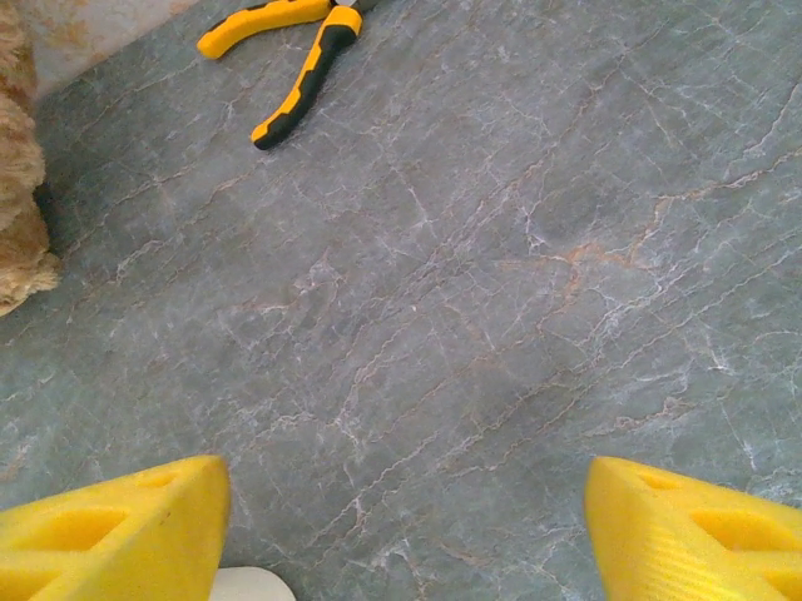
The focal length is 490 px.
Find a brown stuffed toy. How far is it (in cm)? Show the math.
Position in the image: (29, 268)
Edges: (29, 41), (29, 294)
Size in the image = 294 - 41 = 253 px
Real size ≈ 15.3 cm
Depth = focal length · real size / size in the image = 490 · 15.3 / 253 = 29.6 cm
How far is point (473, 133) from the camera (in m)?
0.268
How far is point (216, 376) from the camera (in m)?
0.293
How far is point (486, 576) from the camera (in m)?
0.241
